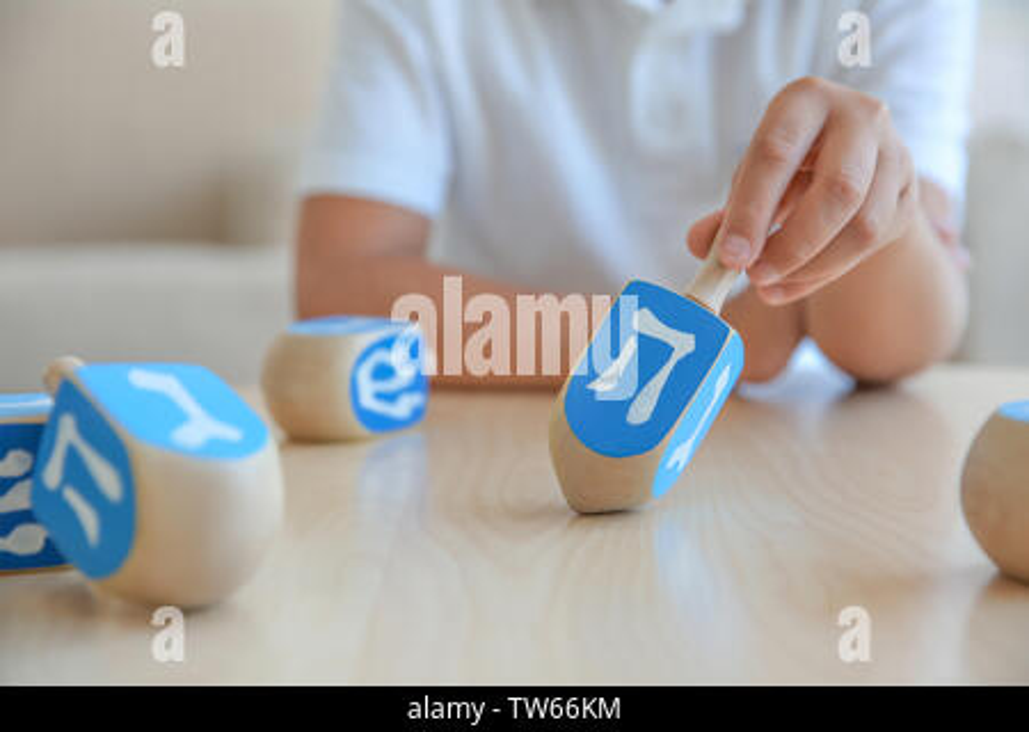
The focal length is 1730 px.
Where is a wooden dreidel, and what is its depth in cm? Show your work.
Location: (645, 392)
Edge pixels: (575, 508), (716, 255)
Size in pixels = sqrt((716 - 575)**2 + (508 - 255)**2) = 290 px
True size ~ 9.0 cm
Depth = focal length * true size / size in pixels = 1730 * 9.0 / 290 = 53.7 cm
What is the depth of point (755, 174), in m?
0.54
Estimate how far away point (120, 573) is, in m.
0.45
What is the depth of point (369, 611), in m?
0.46
